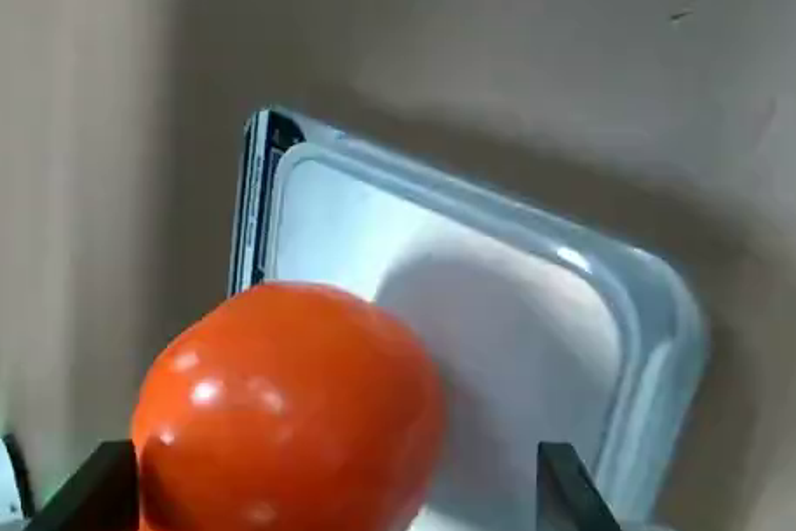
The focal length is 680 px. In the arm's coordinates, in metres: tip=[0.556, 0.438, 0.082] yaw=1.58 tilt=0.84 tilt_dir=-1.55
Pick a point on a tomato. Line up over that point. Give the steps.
Tomato: pixel (291, 451)
Going straight down, the gripper lands at: (341, 447)
Error right in the image ≈ 0.006 m (as if seen from straight overhead; perspective puts the point's pixel left of the landing spot)
Error up in the image ≈ 0.008 m
Image right, in the arm's axes = (cos(yaw), sin(yaw)) = (cos(1.58), sin(1.58)) = (-0.009, 1.000)
Image up, in the arm's axes = (-sin(yaw), cos(yaw)) = (-1.000, -0.009)
Move = error right × image right + error up × image up = 0.006 × (-0.009, 1.000) + 0.008 × (-1.000, -0.009) = (-0.008, 0.006) m
Target = tip + move = (0.556, 0.438) + (-0.008, 0.006) = (0.548, 0.444) m
Distance to move = √((-0.008)² + 0.006²) = 0.010 m
Lined up already (within 0.02 m)? 0.010 < 0.02, so yes
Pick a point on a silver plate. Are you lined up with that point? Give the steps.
Silver plate: pixel (490, 349)
Going straight down, the gripper lands at: (341, 447)
Error right in the image ≈ 0.006 m
Error up in the image ≈ 0.015 m
Image right, in the arm's axes = (cos(yaw), sin(yaw)) = (cos(1.58), sin(1.58)) = (-0.009, 1.000)
Image up, in the arm's axes = (-sin(yaw), cos(yaw)) = (-1.000, -0.009)
Move = error right × image right + error up × image up = 0.006 × (-0.009, 1.000) + 0.015 × (-1.000, -0.009) = (-0.015, 0.006) m
Target = tip + move = (0.556, 0.438) + (-0.015, 0.006) = (0.541, 0.444) m
Distance to move = √((-0.015)² + 0.006²) = 0.016 m
Lined up (within 0.02 m)? 0.016 < 0.02, so yes
